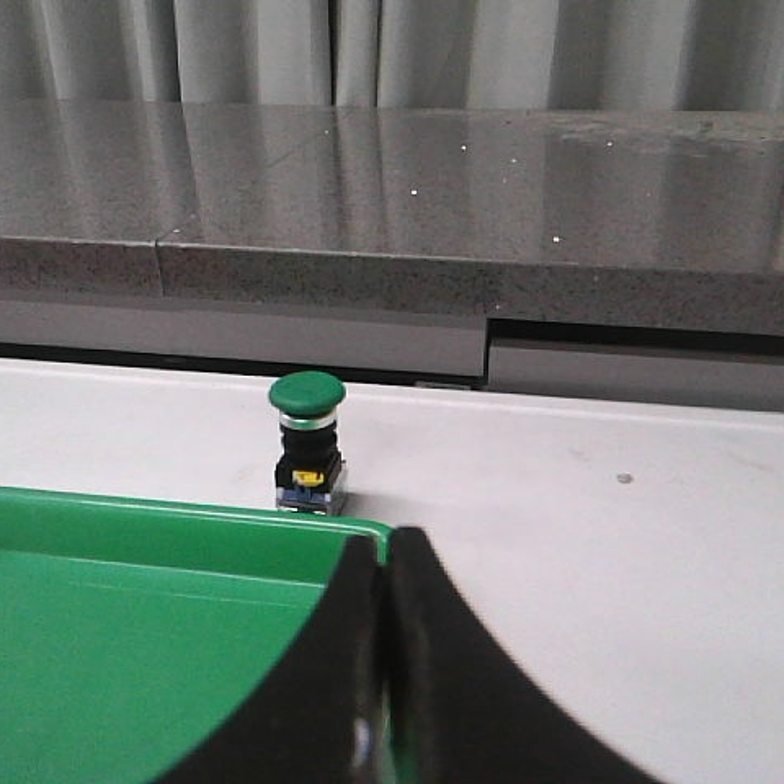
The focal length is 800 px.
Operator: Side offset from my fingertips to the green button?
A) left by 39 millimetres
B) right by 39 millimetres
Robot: A) left by 39 millimetres
